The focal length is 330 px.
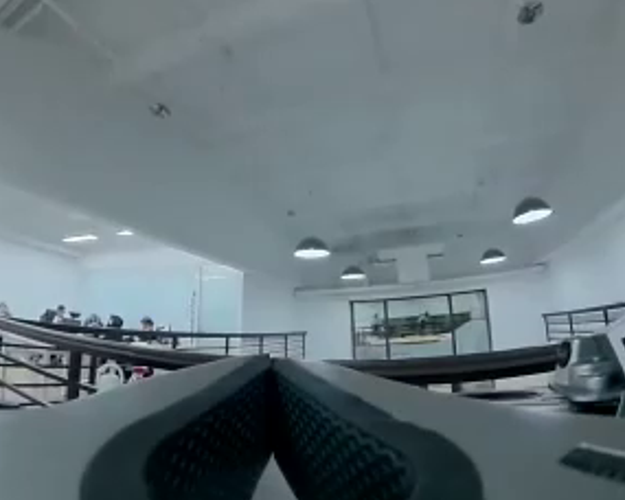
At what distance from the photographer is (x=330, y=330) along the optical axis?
24.819 ft

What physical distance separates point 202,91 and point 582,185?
19.869 feet

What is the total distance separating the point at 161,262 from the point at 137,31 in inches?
191.00

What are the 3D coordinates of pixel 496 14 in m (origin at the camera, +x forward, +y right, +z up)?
(2.352, 1.728, 2.037)

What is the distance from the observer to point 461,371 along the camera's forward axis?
926 millimetres

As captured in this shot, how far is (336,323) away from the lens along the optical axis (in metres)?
7.59

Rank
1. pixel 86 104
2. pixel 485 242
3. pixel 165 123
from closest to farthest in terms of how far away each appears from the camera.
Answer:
pixel 86 104 < pixel 165 123 < pixel 485 242

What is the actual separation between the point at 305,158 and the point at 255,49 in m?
2.06

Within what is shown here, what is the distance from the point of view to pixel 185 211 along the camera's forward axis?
4.27m

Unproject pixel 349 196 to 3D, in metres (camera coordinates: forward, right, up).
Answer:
(5.731, 0.659, 0.925)

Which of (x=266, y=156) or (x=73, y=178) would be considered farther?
(x=266, y=156)

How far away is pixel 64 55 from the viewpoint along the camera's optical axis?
2.34 meters

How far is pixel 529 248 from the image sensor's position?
6844mm

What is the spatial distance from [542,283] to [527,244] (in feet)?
3.41

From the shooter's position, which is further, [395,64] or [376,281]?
[376,281]

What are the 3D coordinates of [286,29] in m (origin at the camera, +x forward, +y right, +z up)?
(2.548, -0.206, 1.960)

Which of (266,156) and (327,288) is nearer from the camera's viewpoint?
(266,156)

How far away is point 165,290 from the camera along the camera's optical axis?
6.24 metres

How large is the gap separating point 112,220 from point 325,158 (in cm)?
296.4

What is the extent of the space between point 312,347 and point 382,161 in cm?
456.3

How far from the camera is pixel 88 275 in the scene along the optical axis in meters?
6.35

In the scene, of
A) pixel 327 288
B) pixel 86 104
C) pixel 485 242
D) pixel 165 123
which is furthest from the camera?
pixel 327 288

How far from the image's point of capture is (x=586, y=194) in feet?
15.58
